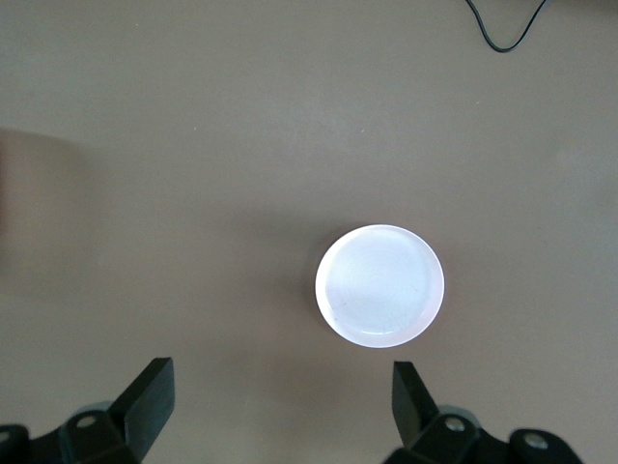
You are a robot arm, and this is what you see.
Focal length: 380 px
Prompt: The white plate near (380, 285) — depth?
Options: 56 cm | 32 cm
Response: 56 cm

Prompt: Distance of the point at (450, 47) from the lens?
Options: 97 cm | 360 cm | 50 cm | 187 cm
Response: 50 cm

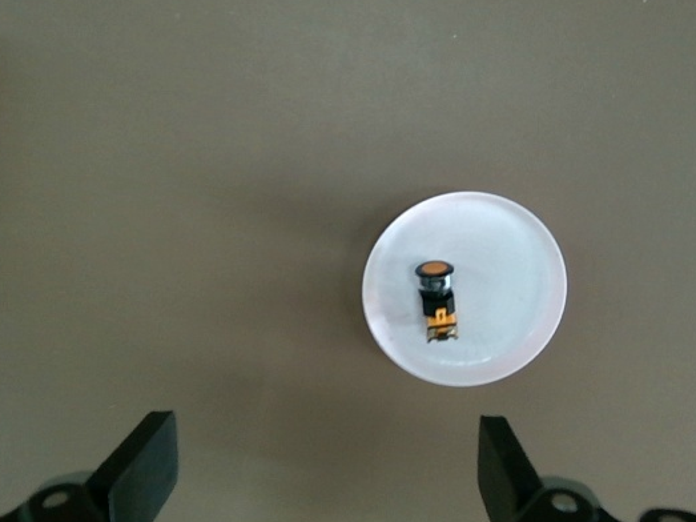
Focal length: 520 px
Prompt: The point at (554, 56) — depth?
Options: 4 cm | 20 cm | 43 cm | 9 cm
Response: 43 cm

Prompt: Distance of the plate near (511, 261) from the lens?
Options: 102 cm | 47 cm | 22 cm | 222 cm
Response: 47 cm

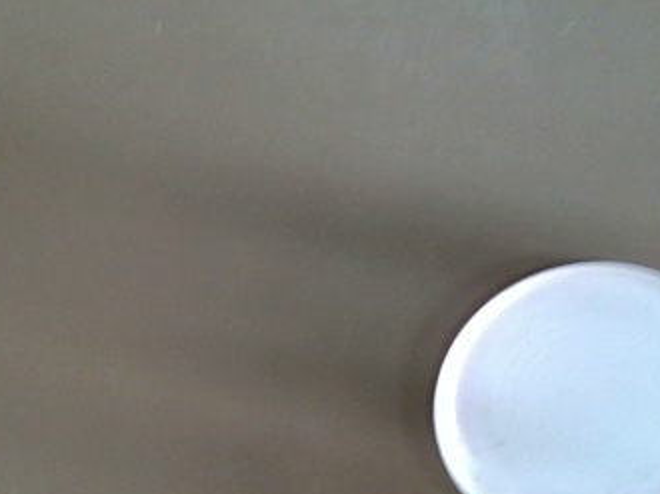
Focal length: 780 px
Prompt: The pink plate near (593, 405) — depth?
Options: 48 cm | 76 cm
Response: 48 cm

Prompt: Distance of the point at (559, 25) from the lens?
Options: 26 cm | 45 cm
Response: 45 cm

